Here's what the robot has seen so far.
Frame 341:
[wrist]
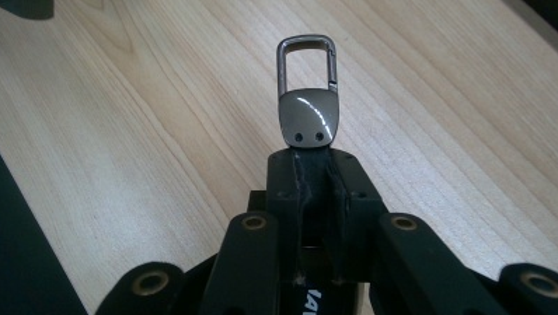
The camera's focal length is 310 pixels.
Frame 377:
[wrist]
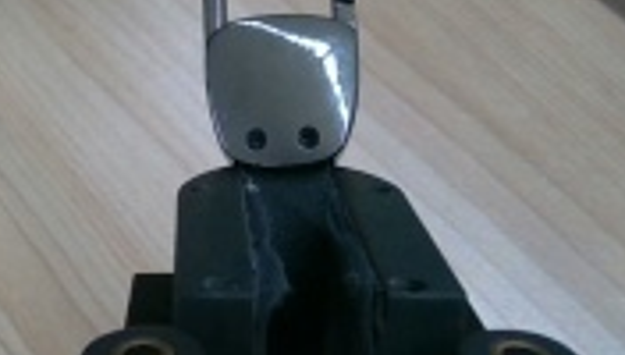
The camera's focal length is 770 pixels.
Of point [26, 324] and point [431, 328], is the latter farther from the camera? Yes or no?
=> No.
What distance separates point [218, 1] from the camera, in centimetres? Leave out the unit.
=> 10.1
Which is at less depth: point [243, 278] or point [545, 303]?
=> point [243, 278]
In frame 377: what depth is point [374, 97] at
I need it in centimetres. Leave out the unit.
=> 23.8
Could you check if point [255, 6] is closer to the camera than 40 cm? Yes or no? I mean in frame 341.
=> Yes.
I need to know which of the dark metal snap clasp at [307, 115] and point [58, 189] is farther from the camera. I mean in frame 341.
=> point [58, 189]
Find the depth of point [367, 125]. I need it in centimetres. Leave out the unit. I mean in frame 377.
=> 23.4
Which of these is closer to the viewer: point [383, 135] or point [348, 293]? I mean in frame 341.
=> point [348, 293]
